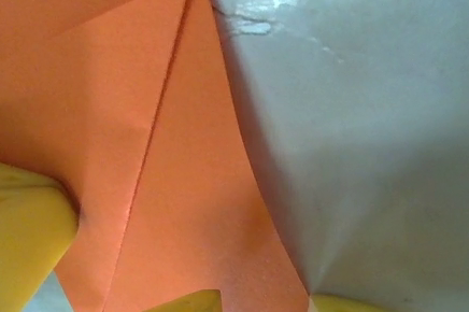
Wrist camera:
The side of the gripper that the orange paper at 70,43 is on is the left.
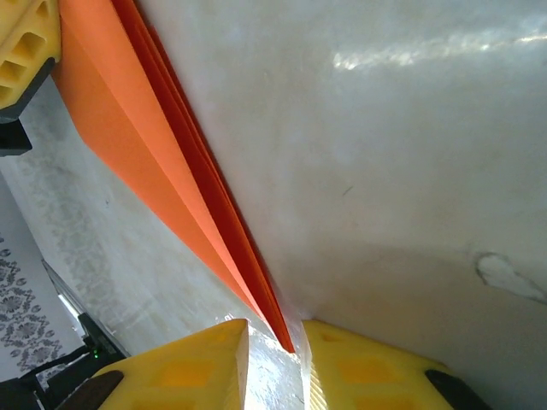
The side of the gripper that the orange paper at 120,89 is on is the left.
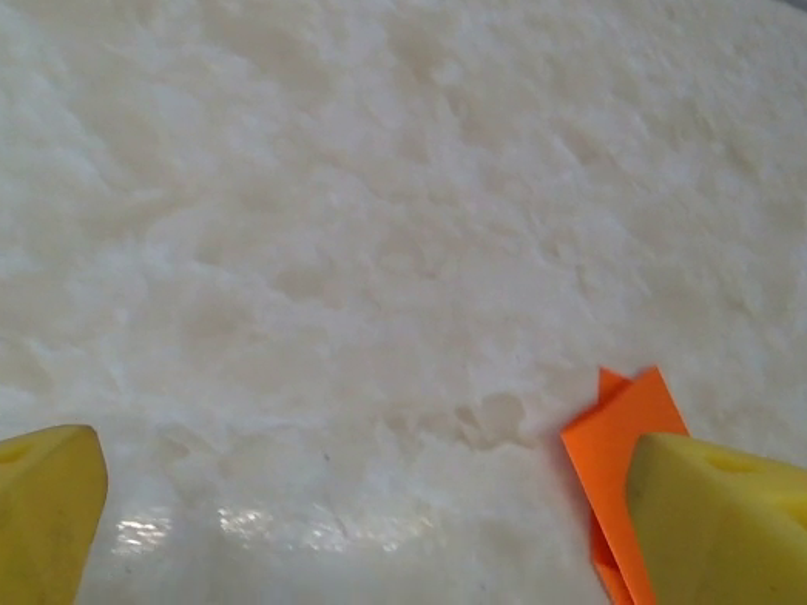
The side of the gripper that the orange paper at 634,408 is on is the right.
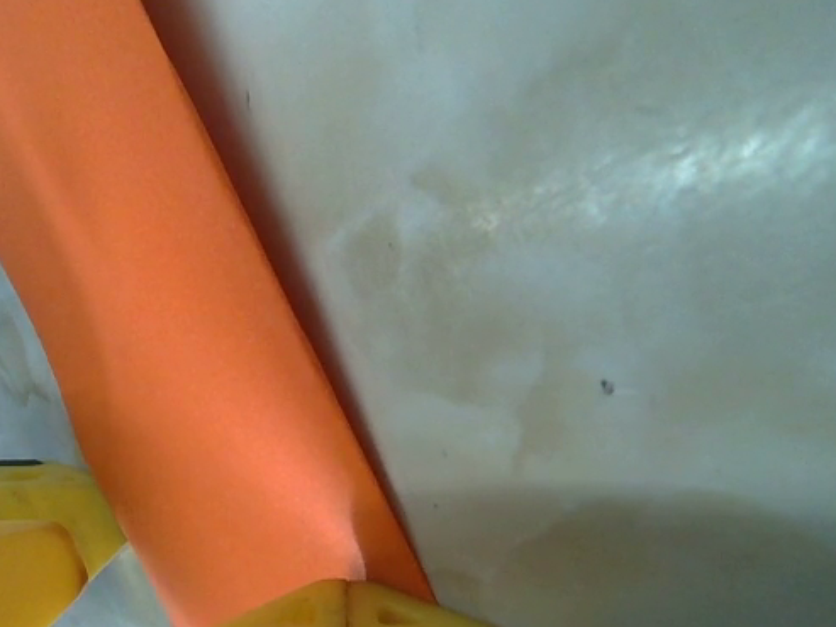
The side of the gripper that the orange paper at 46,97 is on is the left.
